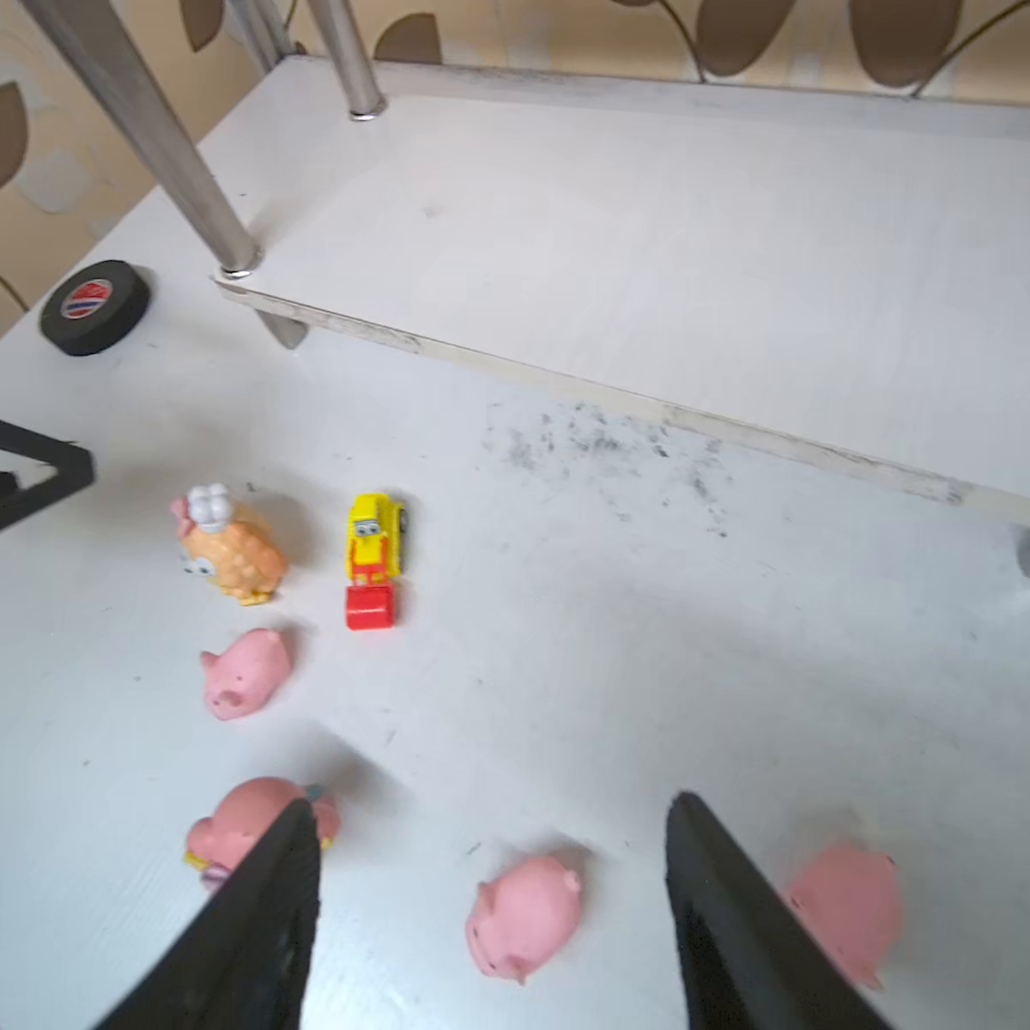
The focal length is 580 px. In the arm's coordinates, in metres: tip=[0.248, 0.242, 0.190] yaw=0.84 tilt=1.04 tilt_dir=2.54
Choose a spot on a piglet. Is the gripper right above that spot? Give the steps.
Piglet: pixel (520, 915)
Where the gripper would land: (571, 871)
Offset right in the image ~ -0.021 m
Offset up in the image ~ -0.013 m
Image right, in the arm's axes = (cos(yaw), sin(yaw)) = (cos(0.84), sin(0.84)) = (0.667, 0.745)
Image up, in the arm's axes = (-sin(yaw), cos(yaw)) = (-0.745, 0.667)
Move = offset right * image right + offset up * image up = -0.021 * (0.667, 0.745) + (-0.013) * (-0.745, 0.667) = (-0.004, -0.024) m
Target = tip + move = (0.248, 0.242) + (-0.004, -0.024) = (0.244, 0.218) m
Distance to move = sqrt((-0.004)**2 + (-0.024)**2) = 0.024 m
Lined up (within 0.02 m)? 0.024 >= 0.02, so no
